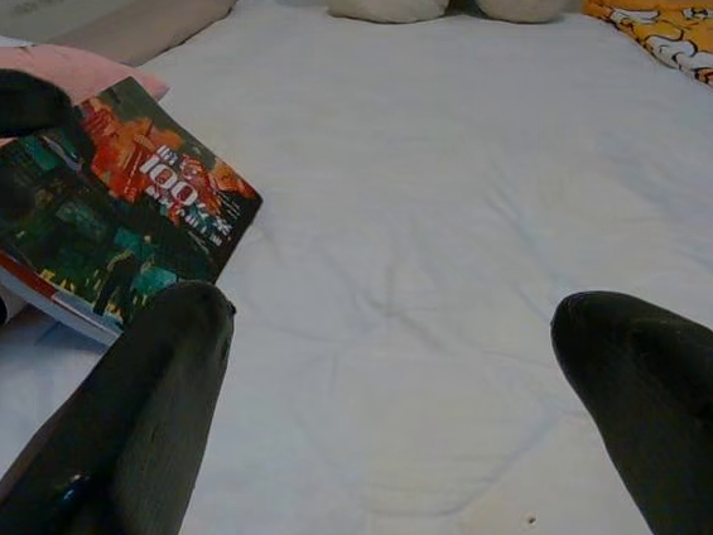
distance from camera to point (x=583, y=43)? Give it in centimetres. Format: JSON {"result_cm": 88.5}
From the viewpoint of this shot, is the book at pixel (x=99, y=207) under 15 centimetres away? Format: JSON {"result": false}
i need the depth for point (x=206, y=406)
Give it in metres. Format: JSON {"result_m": 0.088}
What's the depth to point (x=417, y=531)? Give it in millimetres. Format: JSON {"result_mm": 227}
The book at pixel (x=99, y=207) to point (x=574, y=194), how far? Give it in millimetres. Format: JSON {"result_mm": 391}
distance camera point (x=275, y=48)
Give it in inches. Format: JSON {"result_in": 33.3}
